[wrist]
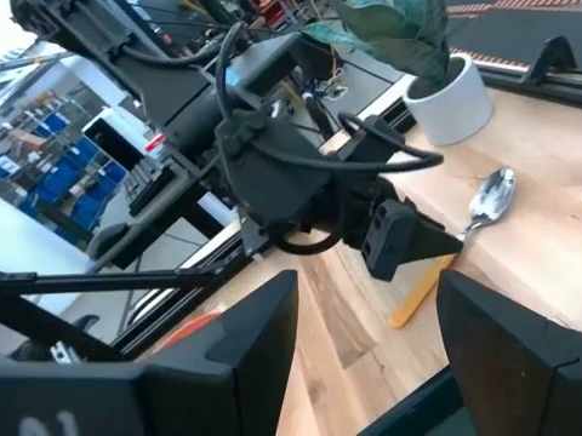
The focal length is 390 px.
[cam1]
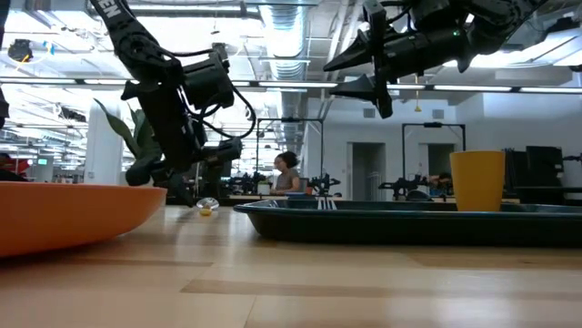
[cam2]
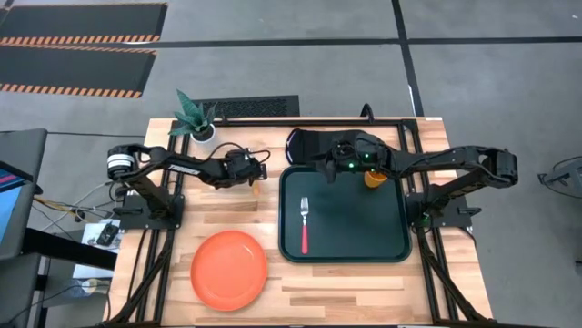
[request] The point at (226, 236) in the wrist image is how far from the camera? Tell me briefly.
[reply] 75.8 cm or so.
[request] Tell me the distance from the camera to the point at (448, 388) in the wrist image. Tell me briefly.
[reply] Somewhere near 27.4 cm.
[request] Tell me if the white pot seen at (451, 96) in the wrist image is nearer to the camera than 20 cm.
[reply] No
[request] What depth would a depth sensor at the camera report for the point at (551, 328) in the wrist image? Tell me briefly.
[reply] Somewhere near 6.5 cm.
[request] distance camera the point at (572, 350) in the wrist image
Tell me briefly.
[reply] Looks like 5.8 cm.
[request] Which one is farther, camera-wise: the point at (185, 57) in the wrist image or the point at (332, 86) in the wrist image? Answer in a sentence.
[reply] The point at (332, 86) in the wrist image is more distant.
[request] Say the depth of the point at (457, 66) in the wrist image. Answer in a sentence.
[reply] The camera is 48.3 cm from the point at (457, 66) in the wrist image.
